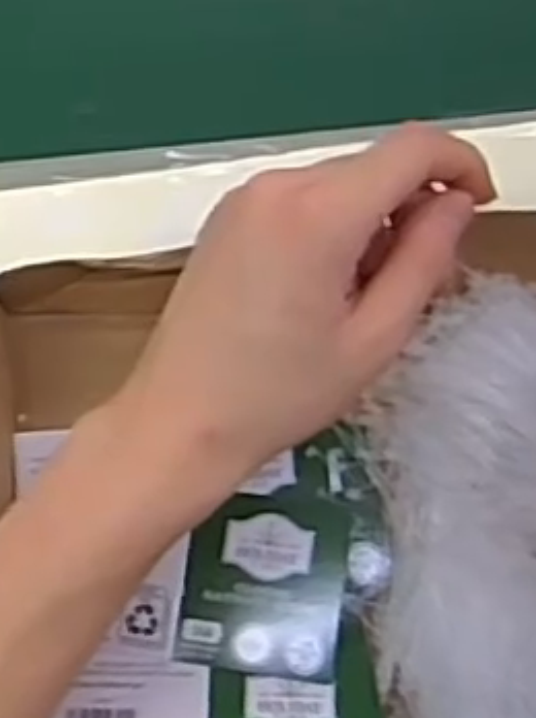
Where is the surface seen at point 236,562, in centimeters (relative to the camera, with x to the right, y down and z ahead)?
(-1.3, 8.0, 46.5)

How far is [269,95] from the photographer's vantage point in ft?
2.789

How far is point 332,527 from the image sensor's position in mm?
461

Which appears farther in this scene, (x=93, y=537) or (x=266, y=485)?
(x=266, y=485)

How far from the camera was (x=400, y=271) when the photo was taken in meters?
0.387

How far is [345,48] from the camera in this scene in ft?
2.652

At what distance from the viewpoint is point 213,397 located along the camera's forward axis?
377mm

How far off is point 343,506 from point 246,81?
18.16 inches

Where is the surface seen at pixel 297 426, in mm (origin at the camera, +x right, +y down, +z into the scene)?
(10, 22, 388)

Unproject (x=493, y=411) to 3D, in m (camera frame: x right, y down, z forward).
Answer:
(0.089, 0.021, 0.468)

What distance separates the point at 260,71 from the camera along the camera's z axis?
2.765 ft

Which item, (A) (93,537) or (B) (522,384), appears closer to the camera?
(A) (93,537)

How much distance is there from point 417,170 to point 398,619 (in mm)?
175

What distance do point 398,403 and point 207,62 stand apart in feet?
1.467

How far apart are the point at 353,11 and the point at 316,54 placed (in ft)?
0.131

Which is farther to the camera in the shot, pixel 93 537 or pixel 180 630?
pixel 180 630

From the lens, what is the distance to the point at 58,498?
15.35 inches

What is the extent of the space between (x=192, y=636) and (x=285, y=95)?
0.483 meters

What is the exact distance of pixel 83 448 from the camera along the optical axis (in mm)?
393

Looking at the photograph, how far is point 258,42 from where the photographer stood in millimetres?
830

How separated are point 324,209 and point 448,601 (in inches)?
6.63
